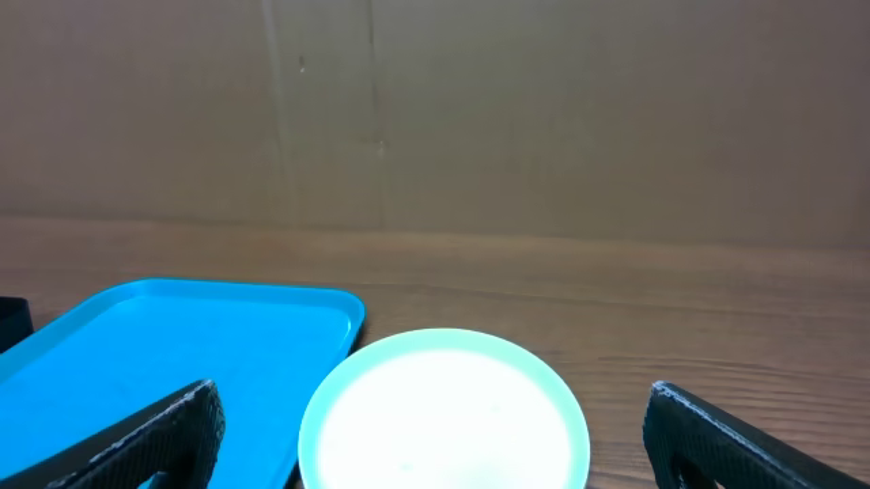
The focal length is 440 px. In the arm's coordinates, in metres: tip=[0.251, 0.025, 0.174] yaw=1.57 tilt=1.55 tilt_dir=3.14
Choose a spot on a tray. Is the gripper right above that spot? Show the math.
Tray: at (150, 355)
Going straight down, the gripper lands: below the picture
Offset right in the picture ≈ -0.262 m
Offset up in the picture ≈ 0.243 m
Picture right, in the arm's axes = (cos(yaw), sin(yaw)) = (cos(1.57), sin(1.57)) = (0.001, 1.000)
Picture up, in the arm's axes = (-sin(yaw), cos(yaw)) = (-1.000, 0.001)
Move = offset right × picture right + offset up × picture up = -0.262 × (0.001, 1.000) + 0.243 × (-1.000, 0.001) = (-0.243, -0.262) m
Target = tip + move = (0.251, 0.025) + (-0.243, -0.262) = (0.008, -0.237) m
Distance to move = √((-0.243)² + (-0.262)²) = 0.357 m
Lined up (within 0.02 m)? 0.357 ≥ 0.02, so no
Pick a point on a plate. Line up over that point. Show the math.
Plate: at (445, 406)
Going straight down, the gripper lands: below the picture
Offset right in the picture ≈ 0.006 m
Offset up in the picture ≈ 0.168 m
Picture right, in the arm's axes = (cos(yaw), sin(yaw)) = (cos(1.57), sin(1.57)) = (0.001, 1.000)
Picture up, in the arm's axes = (-sin(yaw), cos(yaw)) = (-1.000, 0.001)
Move = offset right × picture right + offset up × picture up = 0.006 × (0.001, 1.000) + 0.168 × (-1.000, 0.001) = (-0.168, 0.006) m
Target = tip + move = (0.251, 0.025) + (-0.168, 0.006) = (0.083, 0.031) m
Distance to move = √((-0.168)² + 0.006²) = 0.168 m
Lined up already (within 0.02 m)? 0.168 ≥ 0.02, so no
